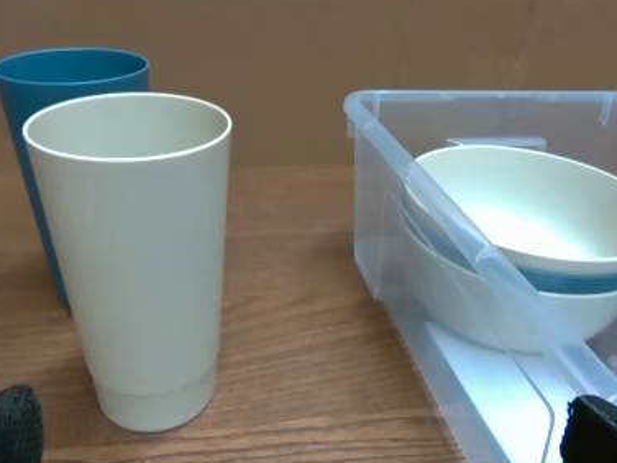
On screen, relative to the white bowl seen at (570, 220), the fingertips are lower.
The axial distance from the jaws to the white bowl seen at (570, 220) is 11.6 in.
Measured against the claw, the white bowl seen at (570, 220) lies right.
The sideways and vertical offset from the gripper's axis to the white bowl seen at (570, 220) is 7.9 in to the right and 4.1 in down.
